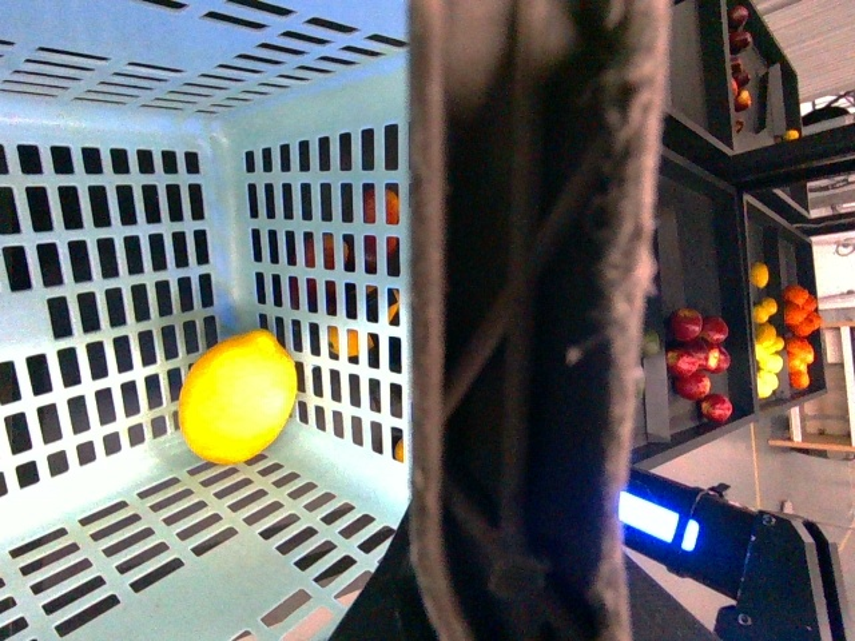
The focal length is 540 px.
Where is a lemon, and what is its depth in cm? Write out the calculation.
Location: (237, 398)
Edge pixels: (184, 438), (292, 358)
Size in the image = sqrt((292 - 184)^2 + (438 - 358)^2) = 134 px
Actual size ≈ 7.6 cm
Distance = focal length * actual size / size in the image = 540 * 7.6 / 134 = 30.6 cm
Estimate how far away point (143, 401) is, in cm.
30.7
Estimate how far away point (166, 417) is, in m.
0.320
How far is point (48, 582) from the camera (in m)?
0.241
